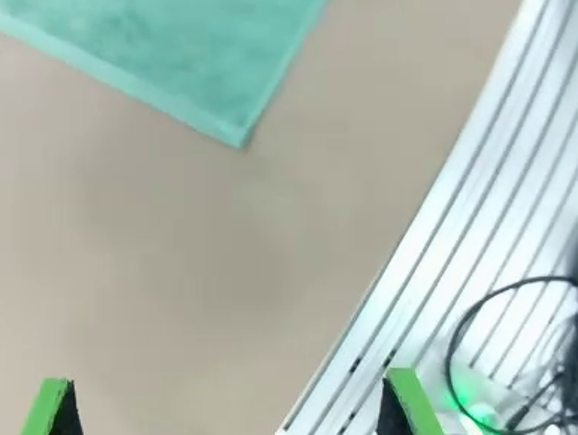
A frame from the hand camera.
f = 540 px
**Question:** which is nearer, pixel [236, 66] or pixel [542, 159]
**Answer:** pixel [236, 66]

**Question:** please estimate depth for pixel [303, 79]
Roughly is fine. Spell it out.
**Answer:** forty-six centimetres

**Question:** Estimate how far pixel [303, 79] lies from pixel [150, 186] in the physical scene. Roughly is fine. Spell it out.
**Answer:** seventeen centimetres

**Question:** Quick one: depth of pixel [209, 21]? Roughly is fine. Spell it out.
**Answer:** forty-six centimetres

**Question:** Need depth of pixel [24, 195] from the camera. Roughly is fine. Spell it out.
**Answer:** forty-nine centimetres

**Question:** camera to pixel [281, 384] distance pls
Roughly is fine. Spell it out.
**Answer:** forty-seven centimetres

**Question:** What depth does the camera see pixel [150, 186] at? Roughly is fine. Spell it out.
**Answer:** forty-seven centimetres

